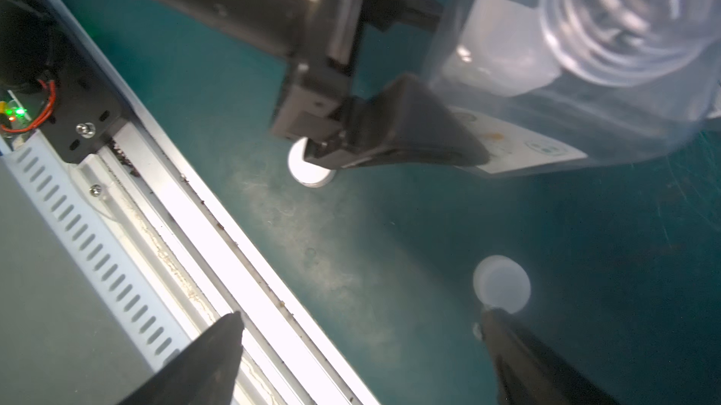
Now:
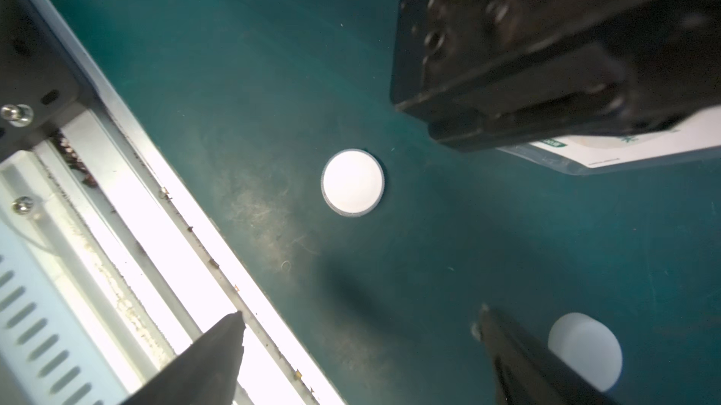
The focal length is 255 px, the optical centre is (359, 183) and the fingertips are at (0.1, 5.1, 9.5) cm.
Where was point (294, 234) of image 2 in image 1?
[272, 202]
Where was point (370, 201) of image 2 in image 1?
[325, 175]
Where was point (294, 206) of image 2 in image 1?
[272, 181]
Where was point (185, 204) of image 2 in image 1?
[197, 184]
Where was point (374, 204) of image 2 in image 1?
[330, 178]
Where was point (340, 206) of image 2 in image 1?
[302, 179]
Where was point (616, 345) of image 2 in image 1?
[525, 277]
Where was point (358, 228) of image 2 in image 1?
[322, 194]
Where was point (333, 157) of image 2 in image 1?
[294, 143]
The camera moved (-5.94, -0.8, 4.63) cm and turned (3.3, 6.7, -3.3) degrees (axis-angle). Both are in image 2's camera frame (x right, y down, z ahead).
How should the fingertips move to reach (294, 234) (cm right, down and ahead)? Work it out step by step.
In image 1: (272, 202)
Lens distortion: small
Corrected for the turn = (272, 202) rotated by (-3.3, -6.7, 3.3) degrees = (235, 212)
Disparity in x = 235 - 294 = -59 px
Pixels from centre = 235 - 359 = -124 px
Depth = (focal length * move right - pixels from centre * move ahead) / disparity = (255 * (-5.94) - (-124) * 4.63) / (-59) = (-1514.7 - (-574.12)) / (-59) = -940.58 / (-59) = 15.9 cm
Right of the camera ≈ -4.1 cm
Down from the camera ≈ 3.0 cm
Offset = (right, down, depth) - fingertips = (-4.1, 3.0, 15.9) - (0.1, 5.1, 9.5) = (-4.2, -2.1, 6.4) cm
Between the fingers? no
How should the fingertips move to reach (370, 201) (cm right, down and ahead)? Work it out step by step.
In image 1: (325, 175)
Lens distortion: small
Corrected for the turn = (325, 175) rotated by (-3.3, -6.7, 3.3) degrees = (294, 187)
Disparity in x = 294 - 370 = -76 px
Pixels from centre = 294 - 359 = -65 px
Depth = (focal length * move right - pixels from centre * move ahead) / disparity = (255 * (-5.94) - (-65) * 4.63) / (-76) = (-1514.7 - (-300.95)) / (-76) = -1213.75 / (-76) = 16.0 cm
Right of the camera = (x - centre x) * depth / focal length = (370 - 359) * 16.0 / 255 = 0.7 cm
Down from the camera = (y - centre y) * depth / focal length = (201 - 183) * 16.0 / 255 = 1.1 cm
Offset = (right, down, depth) - fingertips = (0.7, 1.1, 16.0) - (0.1, 5.1, 9.5) = (0.6, -4.0, 6.5) cm
Between the fingers? no
